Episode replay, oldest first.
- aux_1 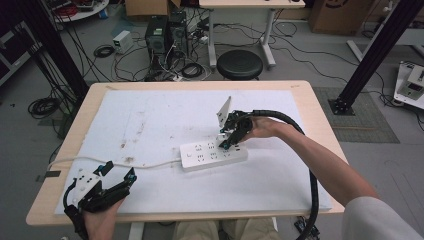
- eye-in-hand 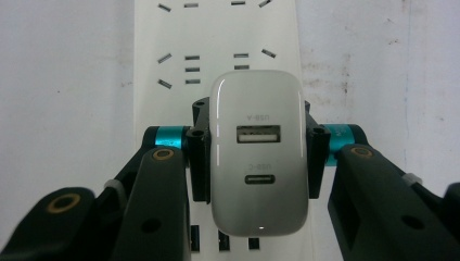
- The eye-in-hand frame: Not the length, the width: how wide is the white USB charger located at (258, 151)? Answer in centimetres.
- around 3.4 cm
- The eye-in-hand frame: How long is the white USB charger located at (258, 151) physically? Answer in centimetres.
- around 6.0 cm
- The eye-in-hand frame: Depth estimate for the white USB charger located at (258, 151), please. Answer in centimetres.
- around 8.3 cm
